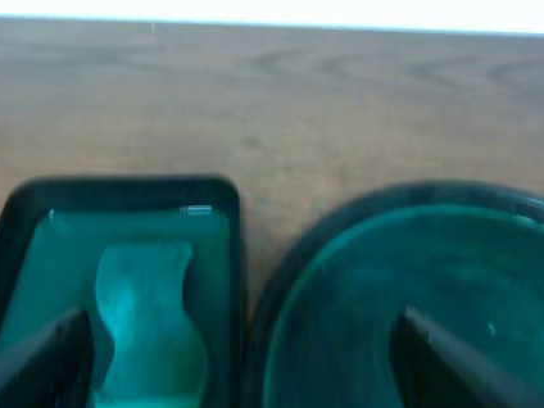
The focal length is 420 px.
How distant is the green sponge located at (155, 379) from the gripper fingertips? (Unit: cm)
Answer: 19.6 cm
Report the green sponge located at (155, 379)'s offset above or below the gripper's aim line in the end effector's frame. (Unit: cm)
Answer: down: 15.4 cm
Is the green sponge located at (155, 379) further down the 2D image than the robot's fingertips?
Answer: yes
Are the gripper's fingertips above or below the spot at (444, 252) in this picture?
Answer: below
